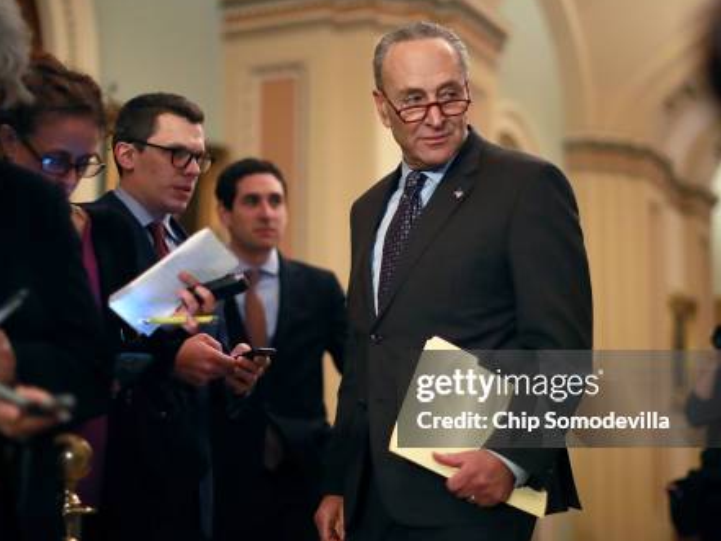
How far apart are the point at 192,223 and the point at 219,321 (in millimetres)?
3817

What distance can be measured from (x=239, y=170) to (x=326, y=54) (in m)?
2.85

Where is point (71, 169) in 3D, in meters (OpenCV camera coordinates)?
(-0.66, -0.23, 3.06)

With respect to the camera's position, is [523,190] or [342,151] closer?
[523,190]

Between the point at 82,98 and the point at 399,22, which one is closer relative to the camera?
the point at 82,98

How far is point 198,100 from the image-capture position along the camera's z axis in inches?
304

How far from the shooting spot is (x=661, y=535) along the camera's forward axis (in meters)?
12.8

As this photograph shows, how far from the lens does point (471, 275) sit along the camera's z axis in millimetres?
2943

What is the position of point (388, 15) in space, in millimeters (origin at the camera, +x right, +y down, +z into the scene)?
(157, -1452, 7727)

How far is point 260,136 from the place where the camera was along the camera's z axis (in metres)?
7.83

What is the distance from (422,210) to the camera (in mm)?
3092

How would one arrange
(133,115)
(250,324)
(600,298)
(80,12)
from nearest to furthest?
1. (133,115)
2. (250,324)
3. (80,12)
4. (600,298)

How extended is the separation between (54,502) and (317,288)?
2.70 metres

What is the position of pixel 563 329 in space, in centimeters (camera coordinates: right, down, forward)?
(42, 12, 283)

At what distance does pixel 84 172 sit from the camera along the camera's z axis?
3.11m

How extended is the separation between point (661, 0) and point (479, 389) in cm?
1038

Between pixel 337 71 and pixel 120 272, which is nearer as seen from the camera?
pixel 120 272

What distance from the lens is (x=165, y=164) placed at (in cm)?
357

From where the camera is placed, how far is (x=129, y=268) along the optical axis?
3130mm

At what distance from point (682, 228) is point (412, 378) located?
12363 mm

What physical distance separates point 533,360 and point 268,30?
5.34 metres

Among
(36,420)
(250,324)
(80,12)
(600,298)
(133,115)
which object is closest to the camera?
(36,420)

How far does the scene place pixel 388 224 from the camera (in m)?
3.23
